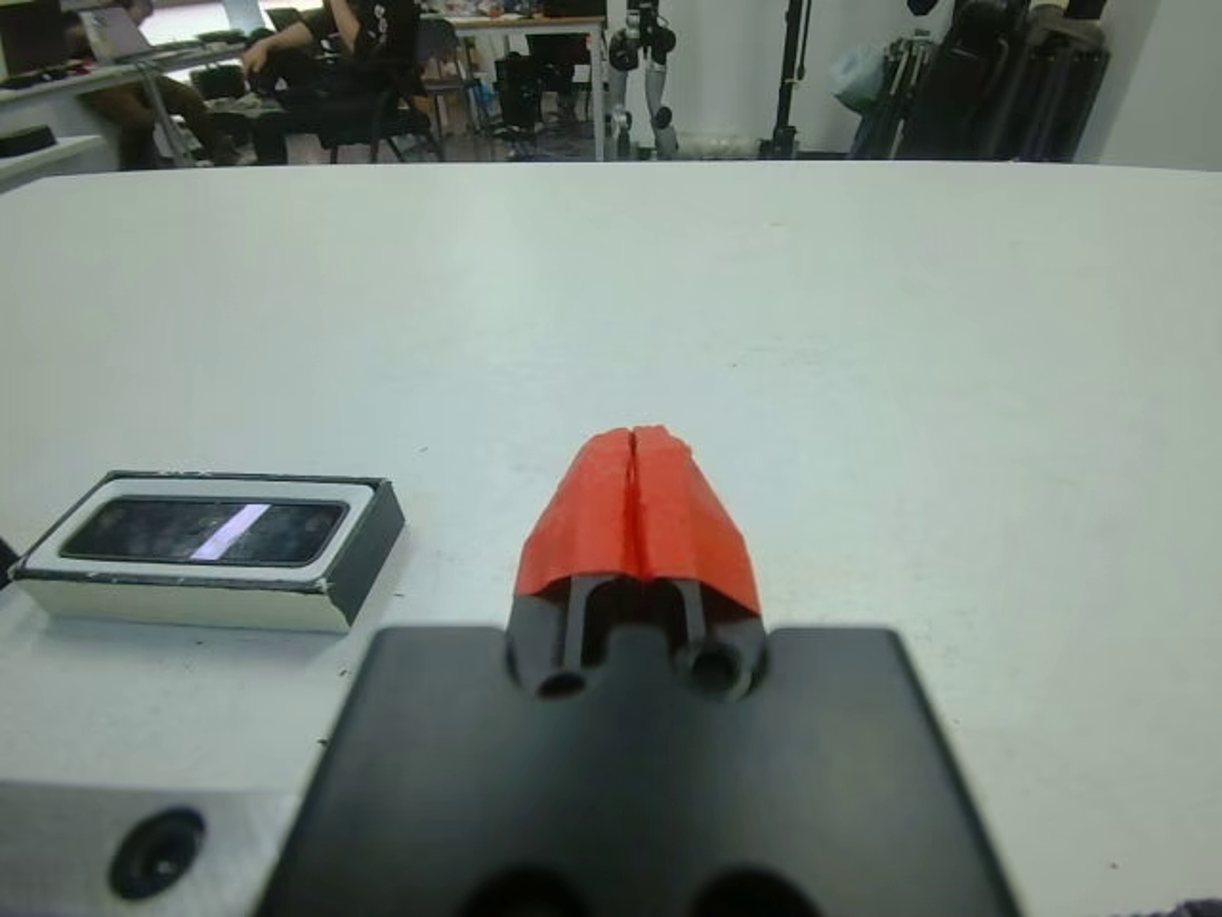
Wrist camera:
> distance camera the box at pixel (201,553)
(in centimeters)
~16.9 cm
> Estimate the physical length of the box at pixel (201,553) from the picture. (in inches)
~4.2 in
